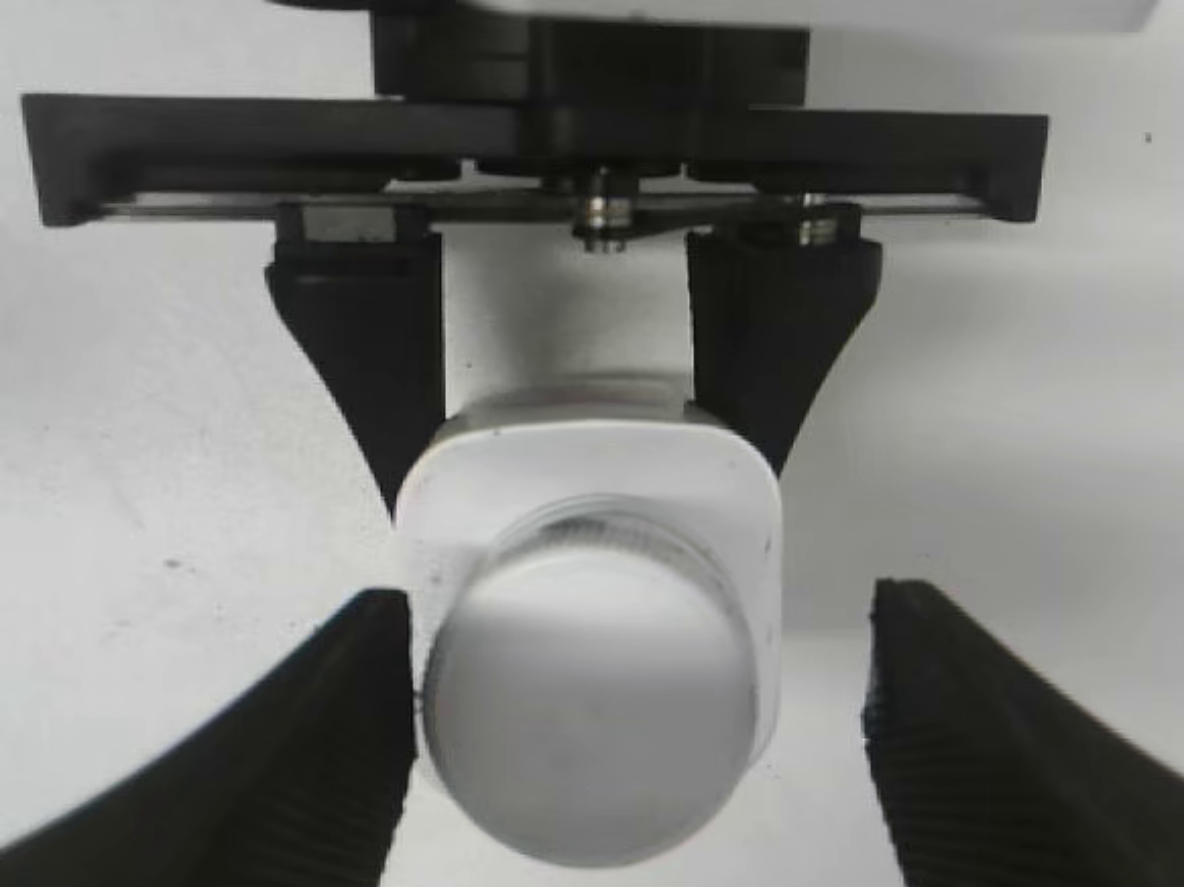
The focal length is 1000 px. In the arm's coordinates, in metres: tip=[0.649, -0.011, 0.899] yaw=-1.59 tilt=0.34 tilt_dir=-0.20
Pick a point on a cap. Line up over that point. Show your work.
Cap: pixel (590, 704)
Spot straight below the gripper: (645, 660)
Offset right in the picture: about -0.007 m
Offset up in the picture: about -0.002 m
Picture right, in the arm's axes = (cos(yaw), sin(yaw)) = (cos(-1.59), sin(-1.59)) = (-0.019, -1.000)
Picture up, in the arm's axes = (-sin(yaw), cos(yaw)) = (1.000, -0.019)
Move = offset right * picture right + offset up * picture up = -0.007 * (-0.019, -1.000) + (-0.002) * (1.000, -0.019) = (-0.002, 0.007) m
New position = tip + move = (0.649, -0.011) + (-0.002, 0.007) = (0.647, -0.004) m
Length of the move = sqrt((-0.002)^2 + 0.007^2) = 0.007 m
Lined up to begin with (within 0.02 m)? 0.007 < 0.02, so yes
